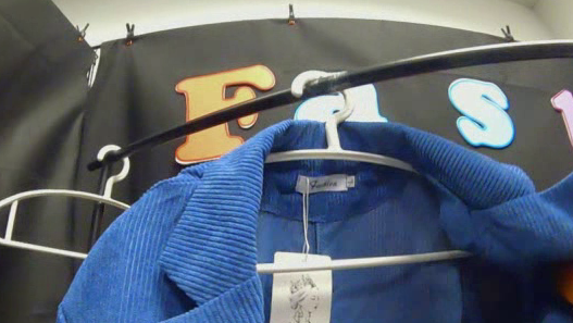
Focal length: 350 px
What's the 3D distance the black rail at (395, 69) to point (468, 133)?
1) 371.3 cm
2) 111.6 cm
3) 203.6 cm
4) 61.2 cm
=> 4
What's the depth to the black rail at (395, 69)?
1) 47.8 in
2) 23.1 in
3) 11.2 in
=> 3
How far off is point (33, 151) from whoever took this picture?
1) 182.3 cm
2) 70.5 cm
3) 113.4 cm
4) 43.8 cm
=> 2
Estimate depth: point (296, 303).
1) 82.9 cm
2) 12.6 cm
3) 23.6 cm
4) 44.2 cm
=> 3
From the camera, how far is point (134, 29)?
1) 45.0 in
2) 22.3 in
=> 1
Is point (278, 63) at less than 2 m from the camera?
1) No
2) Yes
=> 2
